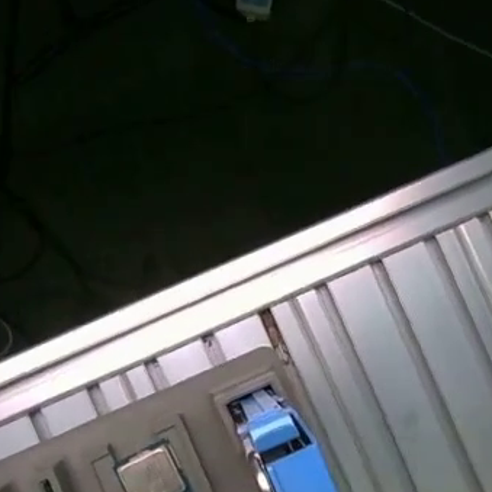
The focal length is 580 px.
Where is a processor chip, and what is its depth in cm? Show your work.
Position in the image: (150, 475)
Edge pixels: (127, 491), (176, 467)
Apparent size = √((176 - 127)² + (491 - 467)²) = 55 px
Physical size ≈ 3.3 cm
Depth = focal length · physical size / apparent size = 580 · 3.3 / 55 = 34.8 cm
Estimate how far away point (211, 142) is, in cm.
120.2
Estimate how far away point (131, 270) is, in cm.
118.4
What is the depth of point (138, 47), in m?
1.197
